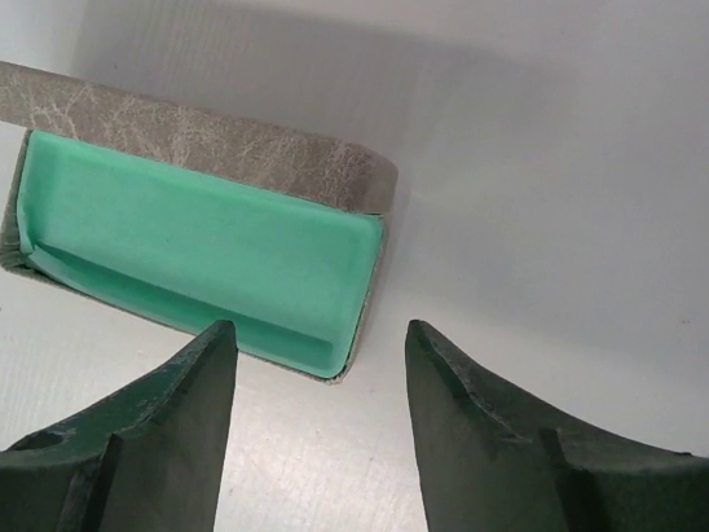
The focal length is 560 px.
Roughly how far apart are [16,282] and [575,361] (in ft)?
0.80

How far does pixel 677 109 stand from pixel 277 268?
0.16 metres

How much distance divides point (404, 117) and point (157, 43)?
0.11 m

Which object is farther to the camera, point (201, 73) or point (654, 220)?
point (201, 73)

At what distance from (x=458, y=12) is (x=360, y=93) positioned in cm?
4.7

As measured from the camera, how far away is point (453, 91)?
212 millimetres

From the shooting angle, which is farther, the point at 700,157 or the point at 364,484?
the point at 364,484

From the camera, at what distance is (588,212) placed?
204mm

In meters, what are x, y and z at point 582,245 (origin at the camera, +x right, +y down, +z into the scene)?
(0.082, -0.008, 0.205)

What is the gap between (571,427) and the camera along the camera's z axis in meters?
0.08

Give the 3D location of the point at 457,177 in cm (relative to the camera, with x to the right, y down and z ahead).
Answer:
(3.8, -3.3, 21.2)

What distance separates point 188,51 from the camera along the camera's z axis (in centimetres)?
23.0

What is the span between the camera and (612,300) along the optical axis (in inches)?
8.02

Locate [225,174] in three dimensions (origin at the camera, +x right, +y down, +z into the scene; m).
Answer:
(-0.033, -0.023, 0.141)

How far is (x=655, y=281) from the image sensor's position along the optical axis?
201 millimetres

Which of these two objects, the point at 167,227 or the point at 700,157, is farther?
the point at 167,227

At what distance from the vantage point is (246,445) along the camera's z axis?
0.23 metres

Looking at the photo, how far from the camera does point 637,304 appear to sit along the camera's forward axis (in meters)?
0.20

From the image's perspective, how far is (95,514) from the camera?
56 millimetres

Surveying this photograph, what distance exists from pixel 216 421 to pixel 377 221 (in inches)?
4.44
